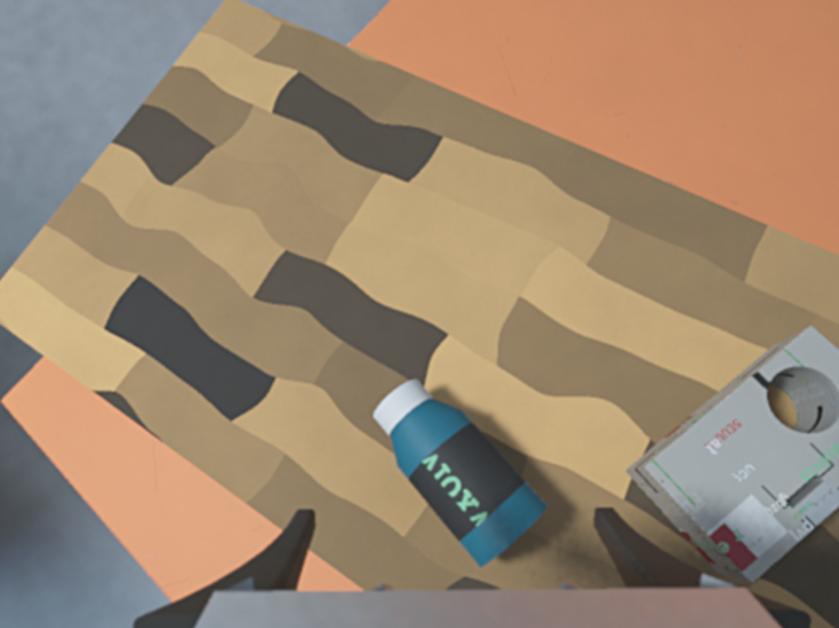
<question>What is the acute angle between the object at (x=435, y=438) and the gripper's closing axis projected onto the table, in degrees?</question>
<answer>Around 50°.</answer>
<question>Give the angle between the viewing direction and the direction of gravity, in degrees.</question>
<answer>Around 21°.</answer>
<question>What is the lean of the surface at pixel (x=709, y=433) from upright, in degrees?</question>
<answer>Around 90°.</answer>
